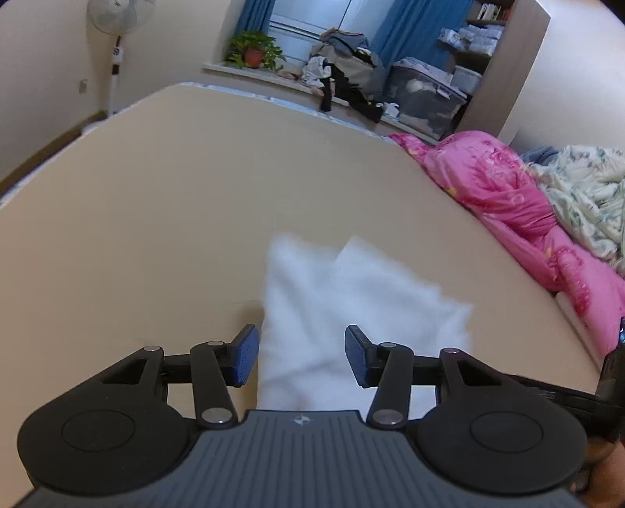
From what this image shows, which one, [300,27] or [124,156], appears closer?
[124,156]

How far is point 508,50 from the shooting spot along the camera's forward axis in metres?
1.363

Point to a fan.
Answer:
(113, 23)

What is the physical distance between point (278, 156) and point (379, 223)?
0.308 meters

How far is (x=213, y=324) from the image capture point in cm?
29.8

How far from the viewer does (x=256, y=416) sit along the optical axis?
61 mm

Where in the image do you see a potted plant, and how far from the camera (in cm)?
(254, 51), 168.4 cm

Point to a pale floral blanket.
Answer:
(586, 195)

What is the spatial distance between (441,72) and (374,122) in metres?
0.829

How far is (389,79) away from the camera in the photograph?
2038 mm

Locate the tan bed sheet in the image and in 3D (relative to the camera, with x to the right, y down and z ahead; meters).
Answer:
(175, 195), at (-0.217, -0.108, 0.446)

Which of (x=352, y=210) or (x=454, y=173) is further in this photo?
(x=454, y=173)

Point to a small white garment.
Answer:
(351,305)

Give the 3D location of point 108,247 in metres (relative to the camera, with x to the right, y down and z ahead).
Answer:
(-0.256, -0.016, 0.313)

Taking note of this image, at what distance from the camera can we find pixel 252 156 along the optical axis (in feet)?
2.161

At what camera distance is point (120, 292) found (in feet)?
0.913

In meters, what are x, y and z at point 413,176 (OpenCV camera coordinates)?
(0.423, -0.326, 1.056)

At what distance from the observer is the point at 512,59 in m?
1.396

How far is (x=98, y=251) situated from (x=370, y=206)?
0.570 meters

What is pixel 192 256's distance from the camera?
0.359 metres

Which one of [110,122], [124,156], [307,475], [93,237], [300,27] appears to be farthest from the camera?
[300,27]

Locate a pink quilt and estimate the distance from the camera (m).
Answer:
(508,195), 0.903 m

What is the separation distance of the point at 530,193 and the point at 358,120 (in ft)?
4.141
